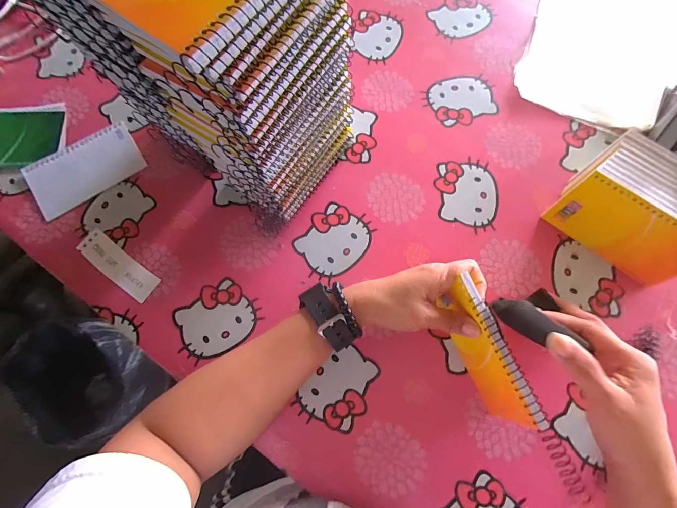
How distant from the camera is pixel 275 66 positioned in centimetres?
21.7

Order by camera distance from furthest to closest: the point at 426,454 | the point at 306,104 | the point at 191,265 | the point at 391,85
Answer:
1. the point at 391,85
2. the point at 191,265
3. the point at 426,454
4. the point at 306,104

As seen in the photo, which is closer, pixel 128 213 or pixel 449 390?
pixel 449 390

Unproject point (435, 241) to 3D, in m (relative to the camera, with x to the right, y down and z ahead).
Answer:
(0.111, -0.014, 0.376)

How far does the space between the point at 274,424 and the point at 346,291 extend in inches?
6.06

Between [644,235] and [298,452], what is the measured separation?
39.8 centimetres

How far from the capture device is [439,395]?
331 millimetres

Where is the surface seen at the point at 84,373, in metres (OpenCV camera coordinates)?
(-0.752, 0.354, 0.976)

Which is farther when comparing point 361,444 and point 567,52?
point 567,52

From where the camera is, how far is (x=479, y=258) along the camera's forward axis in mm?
367

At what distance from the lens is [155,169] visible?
0.412 metres

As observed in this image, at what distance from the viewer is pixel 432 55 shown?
0.448 m

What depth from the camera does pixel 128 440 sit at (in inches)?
10.13

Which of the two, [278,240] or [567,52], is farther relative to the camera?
[567,52]

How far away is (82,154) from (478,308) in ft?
1.617

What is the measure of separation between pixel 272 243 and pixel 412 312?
0.177 metres

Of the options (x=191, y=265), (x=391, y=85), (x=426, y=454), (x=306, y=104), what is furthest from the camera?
(x=391, y=85)

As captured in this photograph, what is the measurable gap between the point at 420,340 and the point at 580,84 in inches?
15.33

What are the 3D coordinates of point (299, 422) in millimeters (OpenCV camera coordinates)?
(-39, 167, 326)

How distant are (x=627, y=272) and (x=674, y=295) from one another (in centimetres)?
4.9

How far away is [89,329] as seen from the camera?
0.876 meters

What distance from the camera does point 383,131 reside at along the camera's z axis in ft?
1.369

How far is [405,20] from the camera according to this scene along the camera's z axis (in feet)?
1.532
